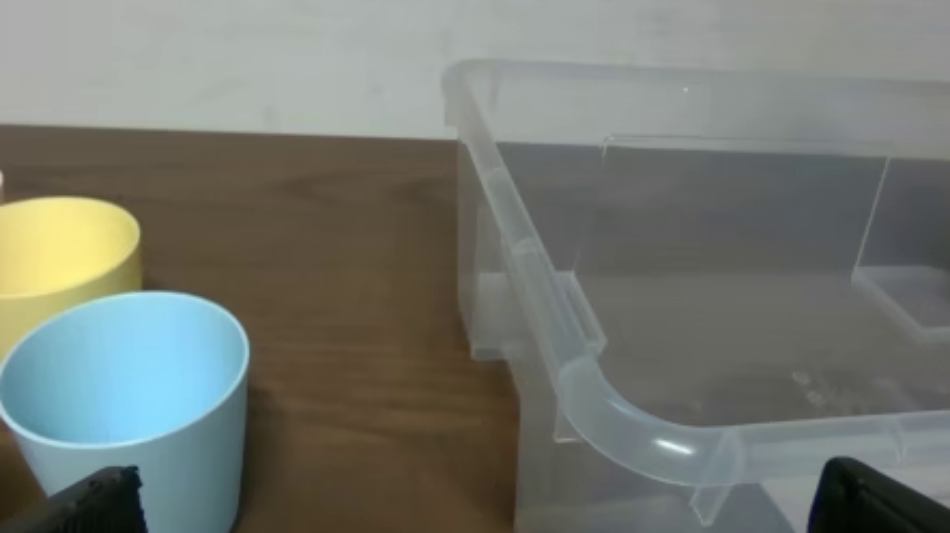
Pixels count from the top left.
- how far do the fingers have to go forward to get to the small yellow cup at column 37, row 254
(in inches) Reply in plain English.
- The axial distance from the jaws to the small yellow cup at column 37, row 254 is 8.3 in.
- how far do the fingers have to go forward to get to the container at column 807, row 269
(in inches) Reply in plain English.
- The axial distance from the jaws to the container at column 807, row 269 is 13.7 in.
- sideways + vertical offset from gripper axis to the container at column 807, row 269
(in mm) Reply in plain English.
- Aligning the claw with the container at column 807, row 269 in the gripper's own frame takes 231 mm right and 145 mm down.
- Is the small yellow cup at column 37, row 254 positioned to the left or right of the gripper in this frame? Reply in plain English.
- Aligning the TCP with the small yellow cup at column 37, row 254 requires a shift to the left.
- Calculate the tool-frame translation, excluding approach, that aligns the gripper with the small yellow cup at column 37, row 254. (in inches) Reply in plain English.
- Aligning the claw with the small yellow cup at column 37, row 254 in the gripper's frame takes 7.6 in left and 2.6 in down.
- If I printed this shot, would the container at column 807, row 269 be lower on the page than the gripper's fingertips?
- No.
